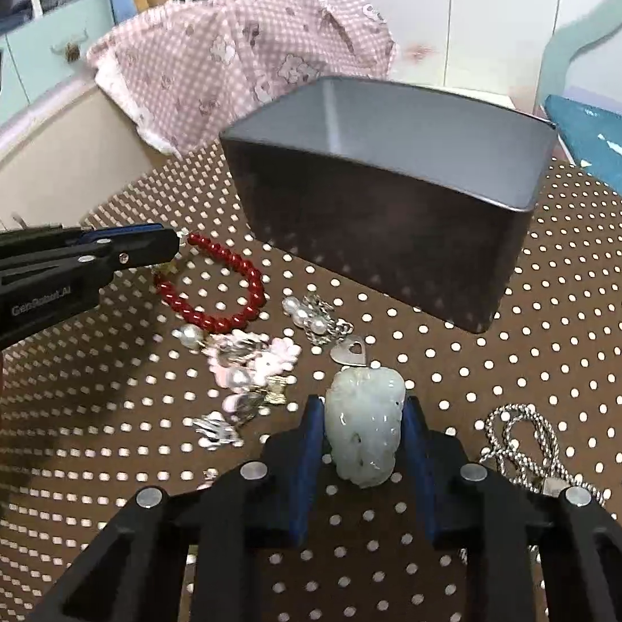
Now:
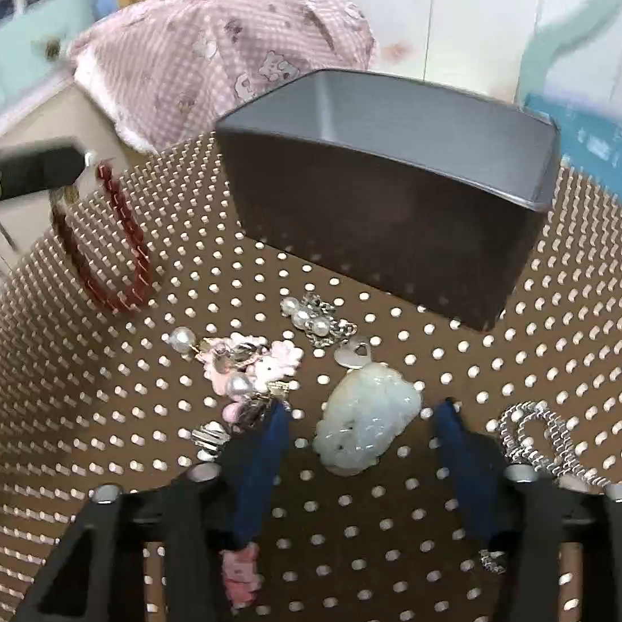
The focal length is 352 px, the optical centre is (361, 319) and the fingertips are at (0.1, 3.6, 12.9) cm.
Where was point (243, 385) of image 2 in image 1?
[243, 378]
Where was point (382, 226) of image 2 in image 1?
[379, 232]
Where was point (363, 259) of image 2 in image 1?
[362, 262]
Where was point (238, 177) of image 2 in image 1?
[243, 185]
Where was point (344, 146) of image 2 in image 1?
[343, 156]
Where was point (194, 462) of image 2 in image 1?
[196, 448]
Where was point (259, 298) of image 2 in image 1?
[263, 298]
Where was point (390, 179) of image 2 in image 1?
[386, 187]
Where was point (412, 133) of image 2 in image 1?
[417, 140]
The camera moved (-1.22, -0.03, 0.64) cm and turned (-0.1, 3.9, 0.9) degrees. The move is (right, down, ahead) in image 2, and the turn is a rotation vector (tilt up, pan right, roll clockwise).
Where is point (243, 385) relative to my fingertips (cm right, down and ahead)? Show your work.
In image 1: (243, 378)
Lens distortion: small
Without the rotation = (243, 378) rotated by (0.1, -3.9, -0.9) degrees = (217, 381)
Disparity in x = 217 - 243 = -26 px
Pixels from centre = 217 - 361 = -144 px
Depth = (focal length · move right - pixels from centre · move ahead) / disparity = (352 · (-1.22) - (-144) · 0.64) / (-26) = (-429.44 - (-92.16)) / (-26) = -337.28 / (-26) = 13.0 cm
Right of the camera ≈ -4.6 cm
Down from the camera ≈ 2.6 cm
Offset = (right, down, depth) - fingertips = (-4.6, 2.6, 13.0) - (0.1, 3.6, 12.9) = (-4.7, -1.0, 0.1) cm
Between the fingers? maybe
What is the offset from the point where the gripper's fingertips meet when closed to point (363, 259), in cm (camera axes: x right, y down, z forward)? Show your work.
In image 1: (362, 262)
Lens distortion: small
Without the rotation = (362, 262) rotated by (0.1, -3.9, -0.9) degrees = (337, 261)
Disparity in x = 337 - 363 = -26 px
Pixels from centre = 337 - 361 = -24 px
Depth = (focal length · move right - pixels from centre · move ahead) / disparity = (352 · (-1.22) - (-24) · 0.64) / (-26) = (-429.44 - (-15.36)) / (-26) = -414.08 / (-26) = 15.9 cm
Right of the camera = (x - centre x) · depth / focal length = (363 - 361) · 15.9 / 352 = 0.1 cm
Down from the camera = (y - centre y) · depth / focal length = (259 - 319) · 15.9 / 352 = -2.7 cm
Offset = (right, down, depth) - fingertips = (0.1, -2.7, 15.9) - (0.1, 3.6, 12.9) = (0.0, -6.3, 3.0) cm
Between the fingers? no
